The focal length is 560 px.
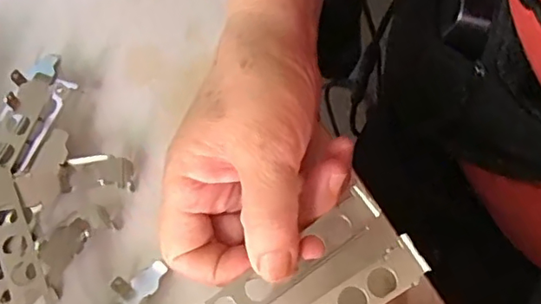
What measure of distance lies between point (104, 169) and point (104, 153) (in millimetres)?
12

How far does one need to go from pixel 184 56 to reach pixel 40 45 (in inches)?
3.76

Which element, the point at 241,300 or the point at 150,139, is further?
the point at 150,139

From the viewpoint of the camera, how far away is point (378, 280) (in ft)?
0.817

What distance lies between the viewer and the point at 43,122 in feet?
1.089

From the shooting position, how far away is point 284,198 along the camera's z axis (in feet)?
0.800

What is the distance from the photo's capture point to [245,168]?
0.249m

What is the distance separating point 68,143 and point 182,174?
4.03 inches

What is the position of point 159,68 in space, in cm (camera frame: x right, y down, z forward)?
(-7.0, -5.2, 35.3)

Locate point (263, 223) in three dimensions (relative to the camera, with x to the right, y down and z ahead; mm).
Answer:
(-3, 32, 246)

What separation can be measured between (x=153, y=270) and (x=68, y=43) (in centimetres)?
16.0

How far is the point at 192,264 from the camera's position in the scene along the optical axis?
269 millimetres

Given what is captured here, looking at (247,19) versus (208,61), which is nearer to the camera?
(247,19)

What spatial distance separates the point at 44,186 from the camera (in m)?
0.321

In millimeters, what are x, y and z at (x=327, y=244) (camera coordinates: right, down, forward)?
(27, 44, 263)

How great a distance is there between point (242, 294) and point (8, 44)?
0.761 feet

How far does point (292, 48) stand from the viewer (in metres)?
0.265

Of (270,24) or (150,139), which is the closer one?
(270,24)

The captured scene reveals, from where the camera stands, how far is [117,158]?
32.4cm

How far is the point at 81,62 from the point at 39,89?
34mm

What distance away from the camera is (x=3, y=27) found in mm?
367
